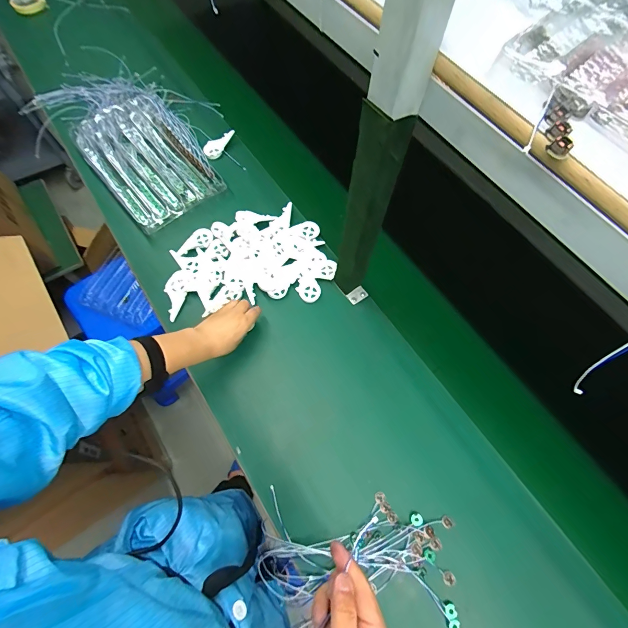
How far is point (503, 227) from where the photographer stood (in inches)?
27.90

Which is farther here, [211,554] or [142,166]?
[142,166]

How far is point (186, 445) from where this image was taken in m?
1.298

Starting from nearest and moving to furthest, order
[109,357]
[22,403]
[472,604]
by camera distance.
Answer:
1. [22,403]
2. [109,357]
3. [472,604]

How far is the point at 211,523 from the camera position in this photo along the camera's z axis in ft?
1.585

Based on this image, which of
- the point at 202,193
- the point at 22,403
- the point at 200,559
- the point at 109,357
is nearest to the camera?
the point at 22,403

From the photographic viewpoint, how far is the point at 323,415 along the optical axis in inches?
24.99

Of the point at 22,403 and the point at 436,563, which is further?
the point at 436,563

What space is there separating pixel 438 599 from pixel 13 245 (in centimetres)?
94.0

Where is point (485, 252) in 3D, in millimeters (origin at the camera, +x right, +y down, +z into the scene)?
(383, -137, 744)

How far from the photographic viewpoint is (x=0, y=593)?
0.211m

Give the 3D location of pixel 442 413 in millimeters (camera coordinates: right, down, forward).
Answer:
(227, 176, 588)

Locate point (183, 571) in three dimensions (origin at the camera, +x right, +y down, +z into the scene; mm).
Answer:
(-165, 325, 421)

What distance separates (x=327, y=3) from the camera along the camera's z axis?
15.30 inches

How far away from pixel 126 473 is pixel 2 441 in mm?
729

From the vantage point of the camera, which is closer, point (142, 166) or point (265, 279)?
point (265, 279)

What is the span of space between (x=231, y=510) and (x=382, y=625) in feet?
1.034

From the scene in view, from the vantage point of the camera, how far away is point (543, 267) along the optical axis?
720 millimetres

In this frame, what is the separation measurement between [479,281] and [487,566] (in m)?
0.551

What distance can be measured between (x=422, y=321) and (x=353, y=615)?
654 mm

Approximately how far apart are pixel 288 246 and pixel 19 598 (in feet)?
2.084

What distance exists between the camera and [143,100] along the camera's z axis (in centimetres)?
87.5

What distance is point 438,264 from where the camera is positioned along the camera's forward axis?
77.8 centimetres
